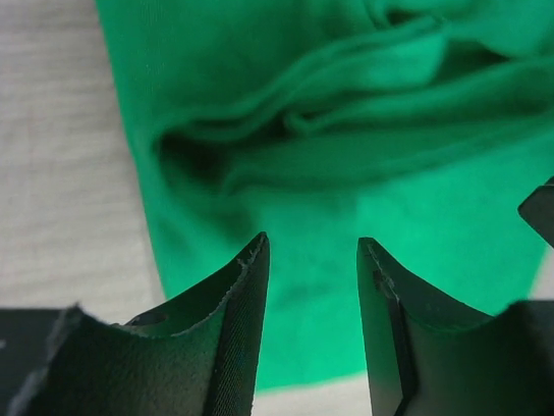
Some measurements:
Distance from the end of the fingers to the green cloth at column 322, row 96, please.
5 cm
